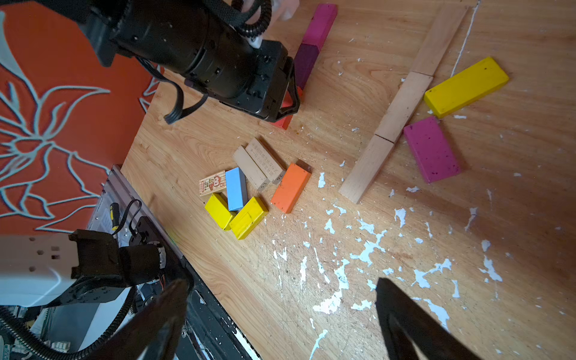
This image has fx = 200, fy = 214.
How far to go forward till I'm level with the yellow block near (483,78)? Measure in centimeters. It's 15.5 cm.
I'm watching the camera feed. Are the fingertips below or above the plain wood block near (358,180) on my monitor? In the photo, the fingertips are below the plain wood block near (358,180).
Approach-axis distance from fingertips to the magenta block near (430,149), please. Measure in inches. Approx. 5.3 in.
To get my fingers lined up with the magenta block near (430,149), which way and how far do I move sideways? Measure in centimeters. It's 15.1 cm right.
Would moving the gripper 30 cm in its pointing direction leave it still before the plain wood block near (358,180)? no
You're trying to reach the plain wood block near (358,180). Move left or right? Right!
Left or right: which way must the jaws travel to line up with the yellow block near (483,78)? Easy: right.
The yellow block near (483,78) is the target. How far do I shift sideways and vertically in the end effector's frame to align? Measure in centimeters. To center the yellow block near (483,78) on the tool axis, the gripper moves 19.6 cm right and 7.9 cm up.
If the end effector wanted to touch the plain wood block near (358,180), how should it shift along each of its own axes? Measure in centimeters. Move 8.8 cm right, 2.2 cm down and 14.5 cm forward.
